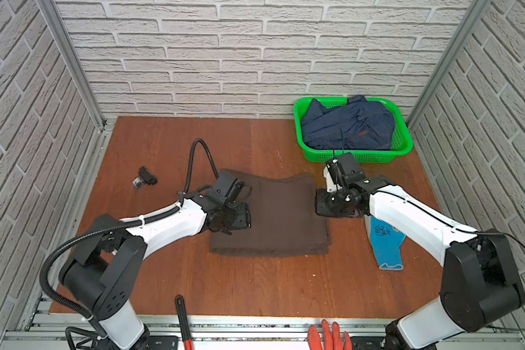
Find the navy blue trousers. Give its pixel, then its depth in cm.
(361, 125), 112.9 cm
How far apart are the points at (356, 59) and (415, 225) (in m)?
0.709
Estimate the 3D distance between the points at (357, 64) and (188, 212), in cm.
80.9
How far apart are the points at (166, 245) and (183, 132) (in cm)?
69.7
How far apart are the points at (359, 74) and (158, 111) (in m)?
0.749
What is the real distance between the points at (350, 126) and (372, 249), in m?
0.432
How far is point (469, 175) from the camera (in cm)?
96.6
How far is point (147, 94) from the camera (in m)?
1.194
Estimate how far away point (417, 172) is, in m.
1.117
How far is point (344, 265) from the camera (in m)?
0.899
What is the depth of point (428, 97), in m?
1.162
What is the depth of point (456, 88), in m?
1.041
